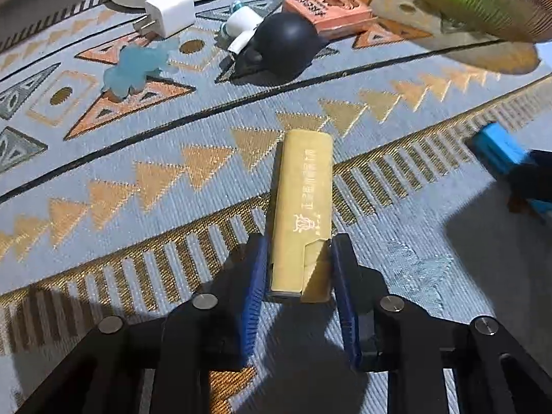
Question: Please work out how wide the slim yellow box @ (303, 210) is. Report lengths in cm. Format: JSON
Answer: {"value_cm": 2.5}

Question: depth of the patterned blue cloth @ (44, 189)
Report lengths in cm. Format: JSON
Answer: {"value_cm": 12.9}

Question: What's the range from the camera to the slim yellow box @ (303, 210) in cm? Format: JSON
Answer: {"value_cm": 12.7}

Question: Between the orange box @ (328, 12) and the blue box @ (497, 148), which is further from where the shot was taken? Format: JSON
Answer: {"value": "orange box"}

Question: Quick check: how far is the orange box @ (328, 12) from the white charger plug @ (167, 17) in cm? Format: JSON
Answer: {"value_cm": 11.1}

